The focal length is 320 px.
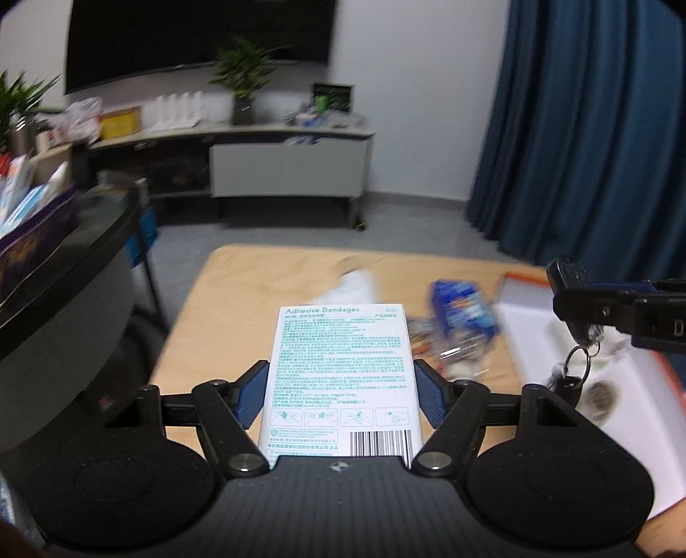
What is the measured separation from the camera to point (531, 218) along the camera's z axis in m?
1.351

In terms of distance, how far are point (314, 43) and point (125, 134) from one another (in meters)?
0.996

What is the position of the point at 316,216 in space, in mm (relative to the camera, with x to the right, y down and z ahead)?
(-124, -386, 1577)

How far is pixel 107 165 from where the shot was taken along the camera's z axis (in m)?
1.077

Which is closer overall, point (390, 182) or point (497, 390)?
point (497, 390)

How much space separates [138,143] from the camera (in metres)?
1.049

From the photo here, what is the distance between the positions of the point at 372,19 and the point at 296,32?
1.324 ft

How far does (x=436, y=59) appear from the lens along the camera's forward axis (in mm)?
1313

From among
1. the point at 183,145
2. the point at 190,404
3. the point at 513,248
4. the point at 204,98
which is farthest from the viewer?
the point at 513,248

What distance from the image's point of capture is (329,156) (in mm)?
1199

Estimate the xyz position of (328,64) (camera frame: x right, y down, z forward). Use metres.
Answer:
(-0.063, -1.108, 1.259)

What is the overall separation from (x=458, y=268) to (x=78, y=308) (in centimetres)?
59.2

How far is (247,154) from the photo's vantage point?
113.7 centimetres

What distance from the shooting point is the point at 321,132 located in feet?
3.904

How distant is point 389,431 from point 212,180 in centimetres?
128.6

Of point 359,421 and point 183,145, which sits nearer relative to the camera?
point 359,421

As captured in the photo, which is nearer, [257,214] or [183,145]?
[183,145]

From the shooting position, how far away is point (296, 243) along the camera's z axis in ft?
4.373

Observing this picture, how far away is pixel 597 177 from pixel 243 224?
1584mm

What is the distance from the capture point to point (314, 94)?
133.6cm

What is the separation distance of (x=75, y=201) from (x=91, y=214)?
62mm

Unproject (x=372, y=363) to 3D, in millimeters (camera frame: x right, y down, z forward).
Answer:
(14, 32, 144)

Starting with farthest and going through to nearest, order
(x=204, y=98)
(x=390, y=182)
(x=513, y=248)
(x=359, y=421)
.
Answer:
(x=390, y=182) > (x=513, y=248) > (x=204, y=98) > (x=359, y=421)
